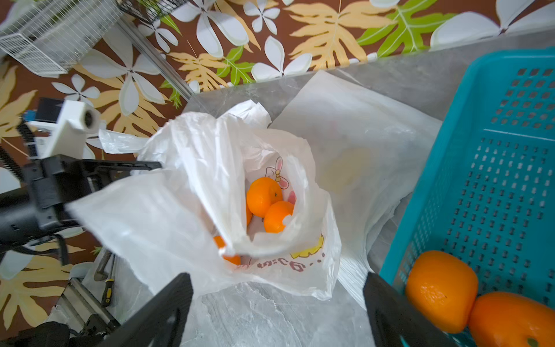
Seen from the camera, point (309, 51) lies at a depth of 21.6 inches.
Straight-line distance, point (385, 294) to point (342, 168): 12.1 inches.
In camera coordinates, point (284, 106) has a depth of 21.4 inches.
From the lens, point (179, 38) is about 25.7 inches away.
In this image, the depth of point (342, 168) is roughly 14.6 inches.
